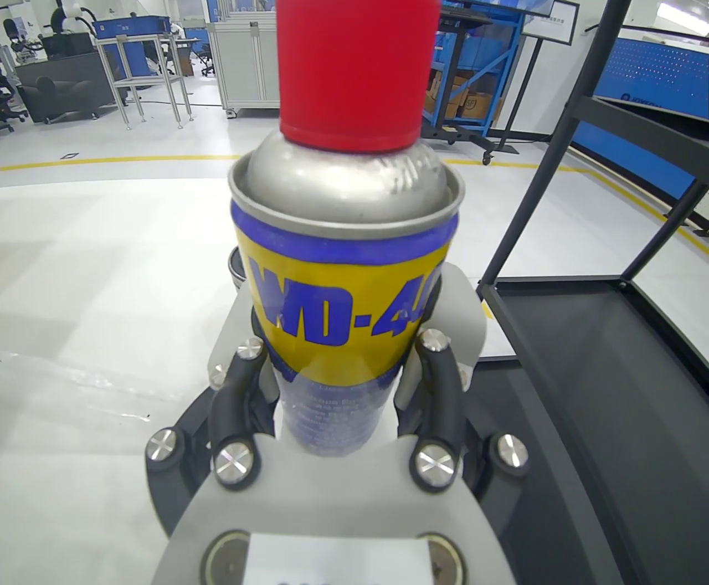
Between the spray can at pixel (344, 267) and the spot at pixel (610, 470), the one that lies farther from the camera is the spot at pixel (610, 470).
The distance from the camera to the spot at pixel (320, 271) comes out to 61 mm.
The spot at pixel (120, 356) appears at a camera distance of 195 mm.
The distance from the spray can at pixel (344, 267) to the spot at pixel (320, 271) is 6 mm.
In this image, the spot at pixel (97, 86) is behind the spot at pixel (515, 159) by roughly 622 mm.
The segment joining the spot at pixel (205, 324) and the spot at pixel (610, 470) has a length of 513 mm.
